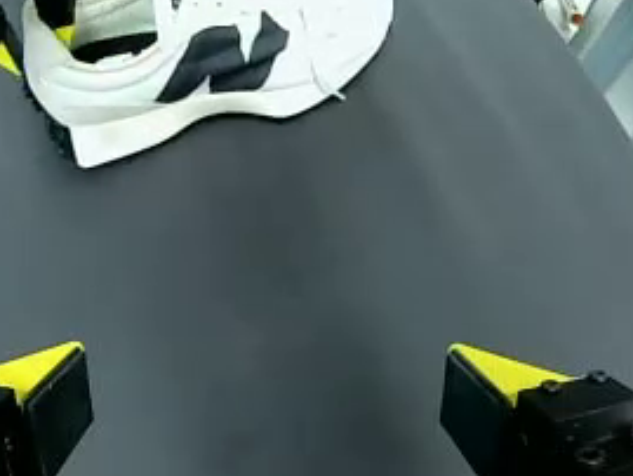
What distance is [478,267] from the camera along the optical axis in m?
0.348

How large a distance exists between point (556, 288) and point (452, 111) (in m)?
0.166

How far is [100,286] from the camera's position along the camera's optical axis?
313mm

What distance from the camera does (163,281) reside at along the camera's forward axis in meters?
0.320

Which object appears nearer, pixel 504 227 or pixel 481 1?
pixel 504 227

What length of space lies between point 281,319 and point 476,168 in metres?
0.190

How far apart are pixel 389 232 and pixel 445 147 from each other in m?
0.088

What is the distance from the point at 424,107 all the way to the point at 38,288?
0.326m

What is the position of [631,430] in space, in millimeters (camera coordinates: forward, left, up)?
(73, -58, -37)

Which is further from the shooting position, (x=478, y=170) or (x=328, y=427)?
(x=478, y=170)

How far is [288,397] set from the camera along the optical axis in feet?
0.999

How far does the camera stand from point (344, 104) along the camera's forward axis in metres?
0.382

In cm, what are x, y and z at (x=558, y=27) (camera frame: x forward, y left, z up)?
(102.7, -60.3, 48.4)

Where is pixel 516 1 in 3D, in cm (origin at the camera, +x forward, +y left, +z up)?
(45.4, -21.9, 24.1)

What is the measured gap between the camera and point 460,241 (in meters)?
0.353

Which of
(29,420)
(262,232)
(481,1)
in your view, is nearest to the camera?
(29,420)

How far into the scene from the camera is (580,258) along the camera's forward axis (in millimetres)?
360

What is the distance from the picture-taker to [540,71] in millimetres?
421

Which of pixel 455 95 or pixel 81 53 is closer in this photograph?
pixel 81 53

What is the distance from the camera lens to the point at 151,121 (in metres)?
0.332

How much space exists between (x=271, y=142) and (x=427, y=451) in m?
0.245

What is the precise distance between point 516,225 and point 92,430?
0.332m

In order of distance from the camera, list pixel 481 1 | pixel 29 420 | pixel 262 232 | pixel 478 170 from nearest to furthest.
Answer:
pixel 29 420 → pixel 262 232 → pixel 478 170 → pixel 481 1
